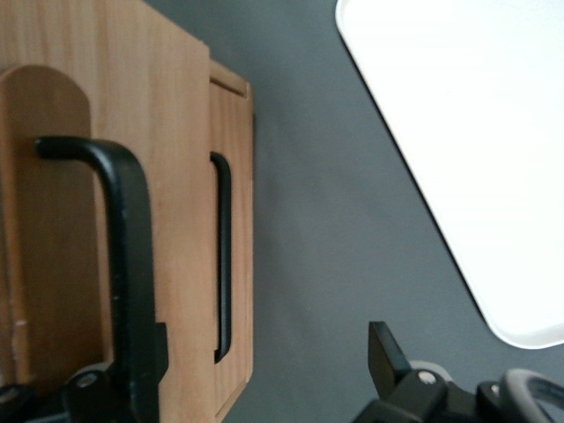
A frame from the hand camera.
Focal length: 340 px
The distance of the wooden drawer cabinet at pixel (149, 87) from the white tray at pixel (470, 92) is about 28.2 centimeters.
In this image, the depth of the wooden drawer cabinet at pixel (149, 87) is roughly 16.6 centimeters.
